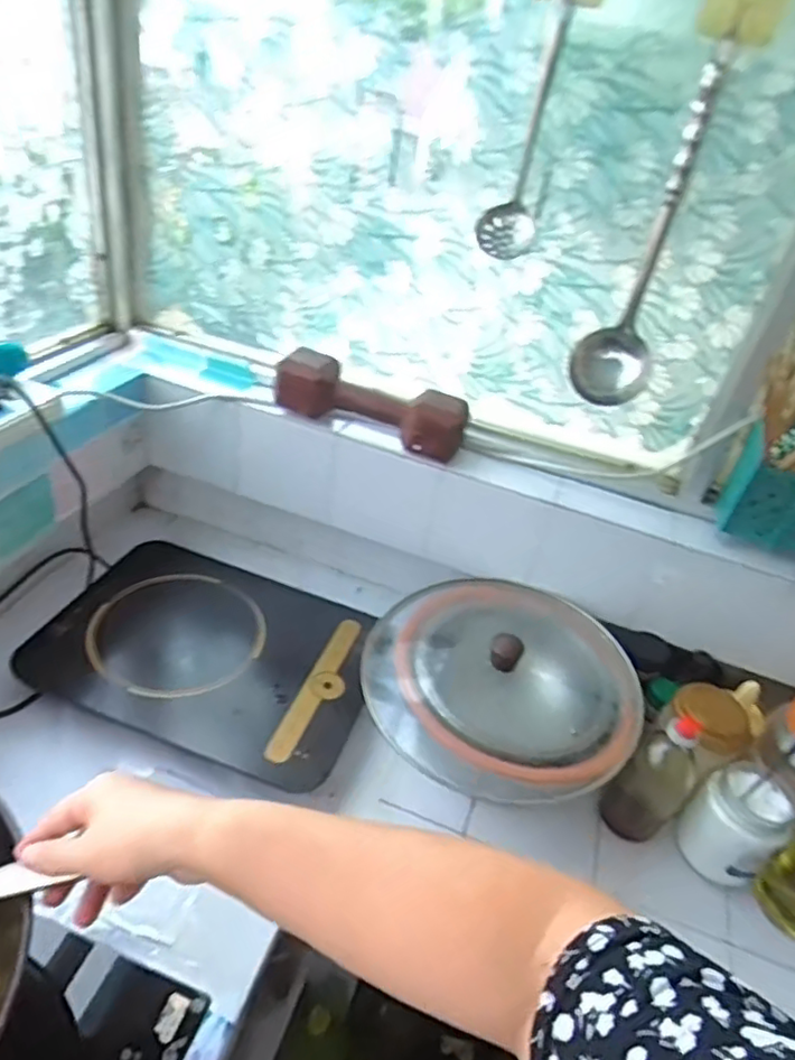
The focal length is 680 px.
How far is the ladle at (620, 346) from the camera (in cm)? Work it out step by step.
Edges: (735, 48), (575, 391)
Real span ≈ 41.3 cm
Span in the image = √((735 − 575)² + (391 − 48)²) = 378 px
Depth = focal length × real span / span in the image = 680 × 41.3 / 378 = 74.3 cm
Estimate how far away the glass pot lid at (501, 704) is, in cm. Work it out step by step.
Edges: (362, 690), (642, 690)
Real span ≈ 32.9 cm
Span in the image = 642 − 362 = 280 px
Depth = focal length × real span / span in the image = 680 × 32.9 / 280 = 79.9 cm
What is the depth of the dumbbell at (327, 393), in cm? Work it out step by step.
Edges: (276, 372), (464, 436)
Real span ≈ 26.2 cm
Span in the image = √((464 − 276)² + (436 − 372)²) = 199 px
Depth = focal length × real span / span in the image = 680 × 26.2 / 199 = 89.5 cm
